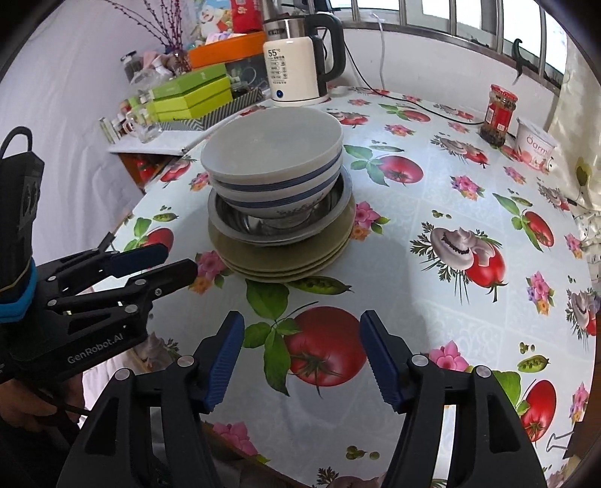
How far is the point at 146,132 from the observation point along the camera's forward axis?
0.53m

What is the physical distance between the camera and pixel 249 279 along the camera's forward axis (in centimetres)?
20.1

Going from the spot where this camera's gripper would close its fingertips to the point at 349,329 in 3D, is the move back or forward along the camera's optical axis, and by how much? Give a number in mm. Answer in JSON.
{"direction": "forward", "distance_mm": 50}

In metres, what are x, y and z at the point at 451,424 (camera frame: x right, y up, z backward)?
(0.119, -0.134, -0.115)

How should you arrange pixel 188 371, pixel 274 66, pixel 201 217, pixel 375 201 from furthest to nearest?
pixel 274 66 → pixel 201 217 → pixel 375 201 → pixel 188 371

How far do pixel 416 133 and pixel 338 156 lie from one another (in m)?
0.32

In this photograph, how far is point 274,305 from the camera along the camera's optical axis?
0.656 feet

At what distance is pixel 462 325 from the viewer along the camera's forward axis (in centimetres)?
16.1

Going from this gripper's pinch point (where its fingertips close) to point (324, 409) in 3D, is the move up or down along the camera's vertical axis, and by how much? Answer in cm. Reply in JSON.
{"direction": "down", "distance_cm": 7.9}

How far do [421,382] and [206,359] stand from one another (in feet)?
0.26

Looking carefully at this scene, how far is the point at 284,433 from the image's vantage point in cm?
13.6

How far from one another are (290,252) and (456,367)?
0.569 feet

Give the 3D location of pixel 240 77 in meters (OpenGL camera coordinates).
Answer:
(-0.186, 0.555, -0.547)

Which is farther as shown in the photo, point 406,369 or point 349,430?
point 349,430

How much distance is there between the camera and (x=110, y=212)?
33.44 inches

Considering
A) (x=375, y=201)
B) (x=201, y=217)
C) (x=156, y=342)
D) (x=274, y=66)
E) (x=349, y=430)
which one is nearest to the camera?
(x=349, y=430)

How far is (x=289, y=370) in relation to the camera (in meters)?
0.17

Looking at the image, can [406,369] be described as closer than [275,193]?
Yes

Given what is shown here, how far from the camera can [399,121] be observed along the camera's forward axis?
1.240ft

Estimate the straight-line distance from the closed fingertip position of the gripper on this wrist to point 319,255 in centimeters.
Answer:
6.9

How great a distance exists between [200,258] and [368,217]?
0.19 meters

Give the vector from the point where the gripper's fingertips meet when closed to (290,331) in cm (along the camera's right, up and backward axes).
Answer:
(-0.9, -2.7, -5.6)

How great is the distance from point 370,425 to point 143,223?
382 mm

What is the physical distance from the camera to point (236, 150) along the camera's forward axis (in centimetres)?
17.7

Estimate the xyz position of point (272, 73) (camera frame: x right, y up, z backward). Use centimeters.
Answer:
(-6.3, 42.1, -41.0)

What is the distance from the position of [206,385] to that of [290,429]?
4.51 inches

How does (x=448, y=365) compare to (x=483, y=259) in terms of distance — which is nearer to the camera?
(x=448, y=365)
